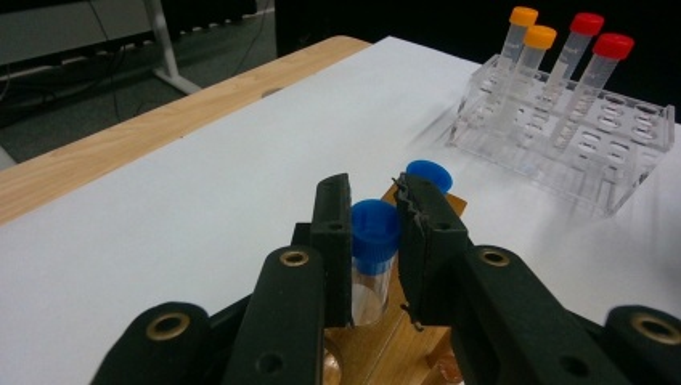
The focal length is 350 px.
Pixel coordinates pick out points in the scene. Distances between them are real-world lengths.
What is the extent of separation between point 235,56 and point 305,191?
1.916 metres

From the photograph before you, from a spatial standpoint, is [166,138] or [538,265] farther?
[166,138]

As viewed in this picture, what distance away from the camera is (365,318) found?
101 mm

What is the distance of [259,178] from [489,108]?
21.2cm

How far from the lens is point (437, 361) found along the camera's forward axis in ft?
0.563

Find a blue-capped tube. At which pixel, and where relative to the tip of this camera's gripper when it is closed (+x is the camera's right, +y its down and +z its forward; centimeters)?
[373, 233], offset (-0.1, 0.4, -1.8)

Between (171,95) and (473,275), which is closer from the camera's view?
(473,275)

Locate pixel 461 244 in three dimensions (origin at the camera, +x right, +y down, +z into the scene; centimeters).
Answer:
(2.6, 1.1, 7.6)

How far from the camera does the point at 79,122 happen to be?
139.1 centimetres

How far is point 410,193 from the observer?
93 millimetres

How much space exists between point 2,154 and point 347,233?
61.95 inches

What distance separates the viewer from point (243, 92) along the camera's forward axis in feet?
1.457

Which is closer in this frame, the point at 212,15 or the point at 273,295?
the point at 273,295

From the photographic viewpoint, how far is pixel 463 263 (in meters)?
0.072

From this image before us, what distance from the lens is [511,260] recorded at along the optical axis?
0.232ft

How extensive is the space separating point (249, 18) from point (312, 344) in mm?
2769

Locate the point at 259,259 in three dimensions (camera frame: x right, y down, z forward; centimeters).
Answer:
(-5.5, 4.5, 23.7)

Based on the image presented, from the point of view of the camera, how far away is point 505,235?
10.59 inches
